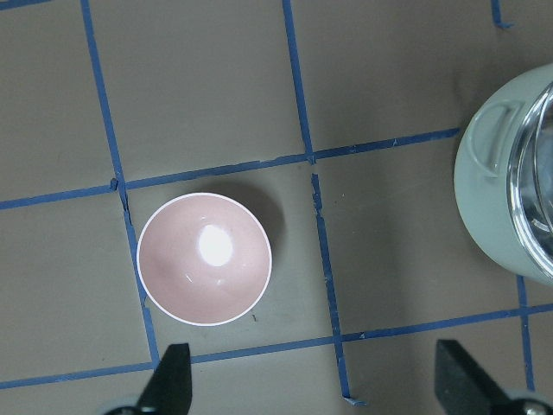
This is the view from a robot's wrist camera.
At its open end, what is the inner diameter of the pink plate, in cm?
14.5 cm

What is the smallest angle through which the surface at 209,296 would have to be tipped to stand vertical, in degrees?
38°

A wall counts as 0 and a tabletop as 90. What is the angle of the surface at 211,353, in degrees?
90°

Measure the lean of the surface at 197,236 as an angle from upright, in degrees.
84°

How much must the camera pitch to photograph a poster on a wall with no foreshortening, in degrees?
84°

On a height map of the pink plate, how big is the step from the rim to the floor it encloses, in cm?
5.1 cm

